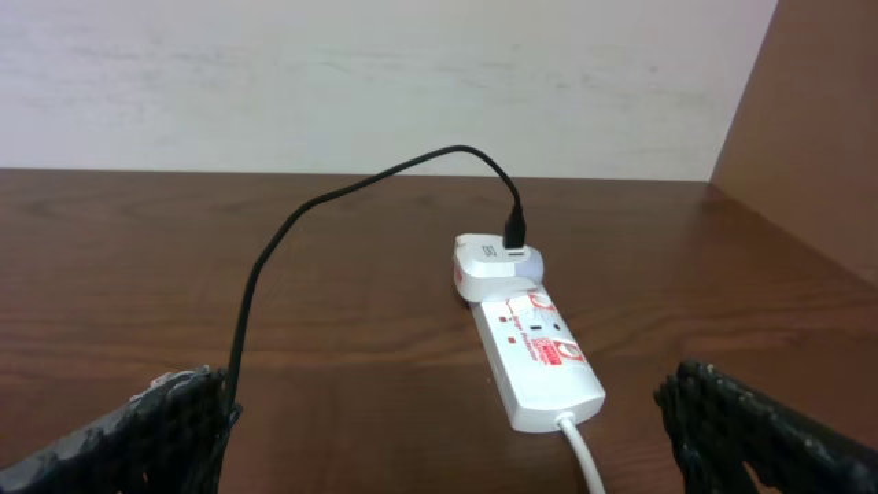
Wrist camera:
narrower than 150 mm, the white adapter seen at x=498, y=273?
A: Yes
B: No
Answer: A
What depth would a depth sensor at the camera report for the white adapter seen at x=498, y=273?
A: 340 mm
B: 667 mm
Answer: A
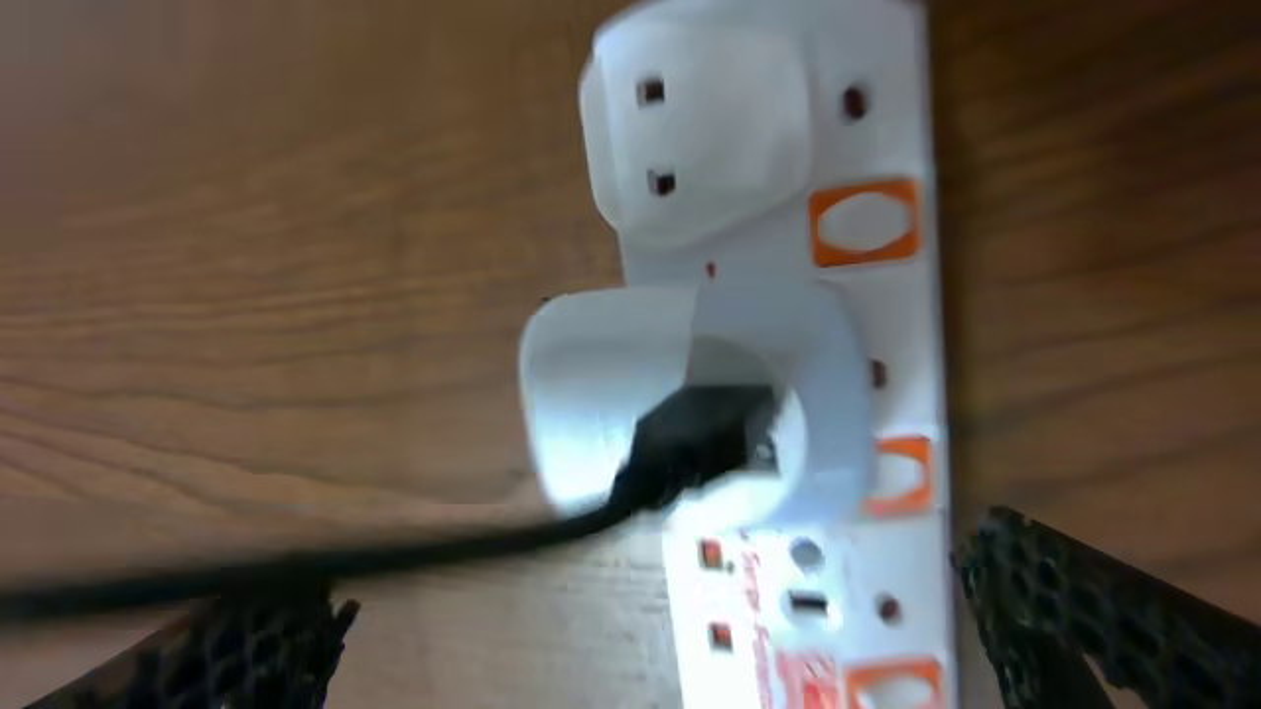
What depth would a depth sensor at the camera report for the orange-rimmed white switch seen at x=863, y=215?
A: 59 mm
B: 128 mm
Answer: B
